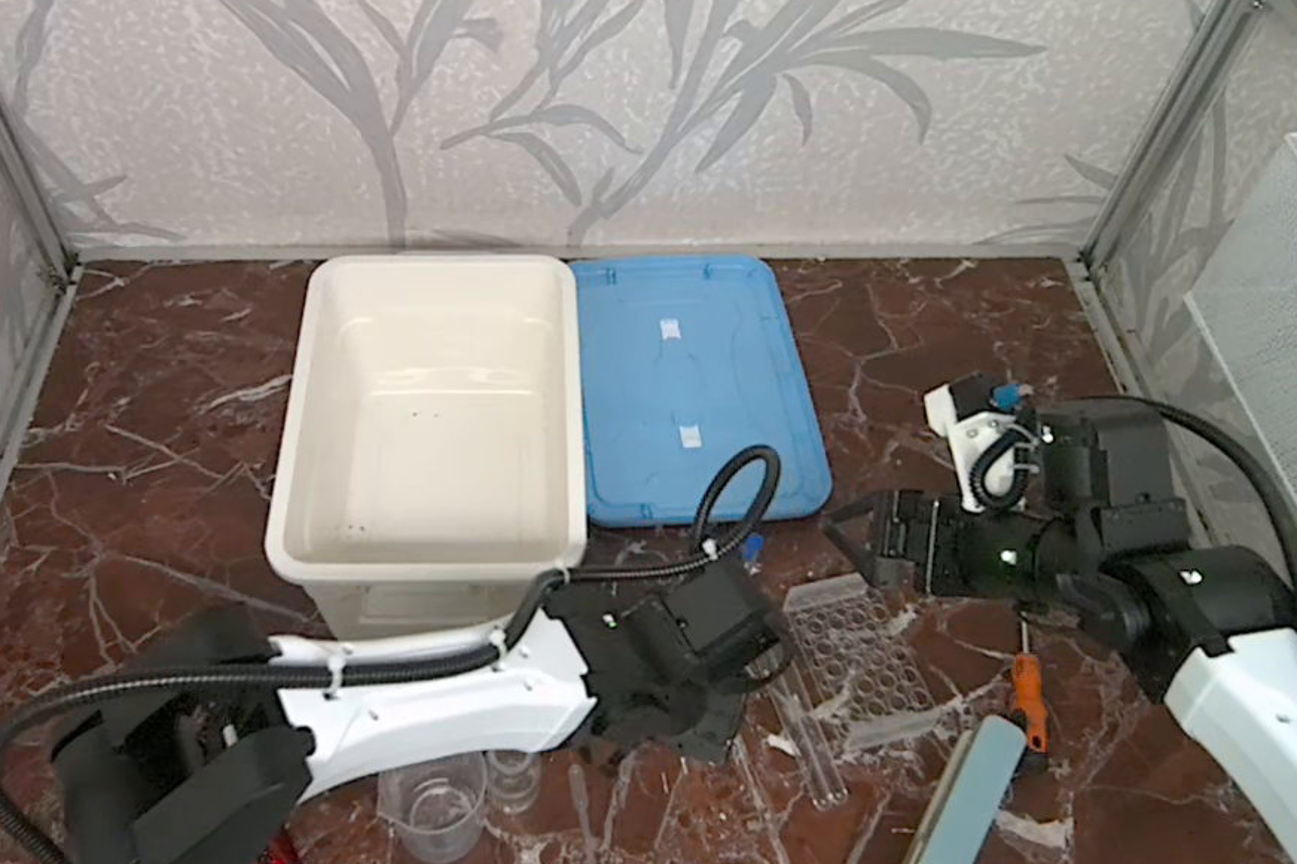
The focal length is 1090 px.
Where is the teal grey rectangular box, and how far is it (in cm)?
(980, 777), 81.5 cm
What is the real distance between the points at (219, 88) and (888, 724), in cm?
86.1
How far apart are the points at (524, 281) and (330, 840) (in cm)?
48.7
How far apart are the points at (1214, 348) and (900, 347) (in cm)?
31.4
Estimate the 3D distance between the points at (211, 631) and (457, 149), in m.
0.776
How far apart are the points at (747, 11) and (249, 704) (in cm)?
81.8
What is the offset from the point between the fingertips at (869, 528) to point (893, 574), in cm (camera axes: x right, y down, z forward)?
-1.2, 1.5, -9.0
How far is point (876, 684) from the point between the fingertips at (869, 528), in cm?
16.9
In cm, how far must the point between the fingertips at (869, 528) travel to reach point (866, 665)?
17.2
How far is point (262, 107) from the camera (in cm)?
113.6
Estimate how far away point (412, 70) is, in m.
1.103
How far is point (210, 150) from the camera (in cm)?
117.5
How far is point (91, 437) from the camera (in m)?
1.084
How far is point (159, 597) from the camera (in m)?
0.971
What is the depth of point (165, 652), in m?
0.483
